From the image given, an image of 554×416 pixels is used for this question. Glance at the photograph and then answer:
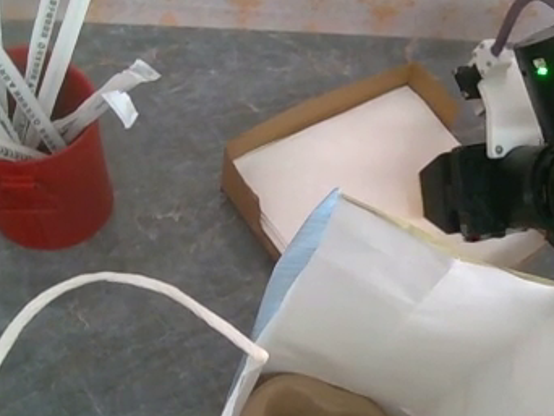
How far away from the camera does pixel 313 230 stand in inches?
9.24

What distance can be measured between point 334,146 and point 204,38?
18.9 cm

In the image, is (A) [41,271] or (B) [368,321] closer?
(B) [368,321]

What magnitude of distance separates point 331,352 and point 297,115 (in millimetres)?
241

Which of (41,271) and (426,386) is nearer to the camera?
(426,386)

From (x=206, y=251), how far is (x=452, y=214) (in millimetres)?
199

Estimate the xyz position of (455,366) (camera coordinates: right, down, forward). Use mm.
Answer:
(95, 84, 324)

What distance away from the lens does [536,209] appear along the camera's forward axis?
385 millimetres

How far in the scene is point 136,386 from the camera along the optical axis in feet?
1.503

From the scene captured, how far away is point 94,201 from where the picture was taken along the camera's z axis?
0.489 m

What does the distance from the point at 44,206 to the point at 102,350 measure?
0.110 m

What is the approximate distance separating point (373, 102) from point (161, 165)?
0.199m

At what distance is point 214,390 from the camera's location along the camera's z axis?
1.516 feet

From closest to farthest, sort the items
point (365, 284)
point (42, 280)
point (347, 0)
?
1. point (365, 284)
2. point (42, 280)
3. point (347, 0)

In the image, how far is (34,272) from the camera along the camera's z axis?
496 millimetres

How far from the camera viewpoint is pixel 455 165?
0.422 meters

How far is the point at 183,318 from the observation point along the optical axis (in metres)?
0.490

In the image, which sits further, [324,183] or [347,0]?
[347,0]

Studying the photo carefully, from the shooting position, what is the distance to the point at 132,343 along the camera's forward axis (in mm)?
475

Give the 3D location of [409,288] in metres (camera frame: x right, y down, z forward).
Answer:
(0.057, 0.035, 0.270)

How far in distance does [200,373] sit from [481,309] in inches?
10.29

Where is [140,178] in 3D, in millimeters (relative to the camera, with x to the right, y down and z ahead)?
(-113, -23, 552)

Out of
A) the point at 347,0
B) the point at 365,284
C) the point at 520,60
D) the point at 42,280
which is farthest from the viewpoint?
the point at 347,0
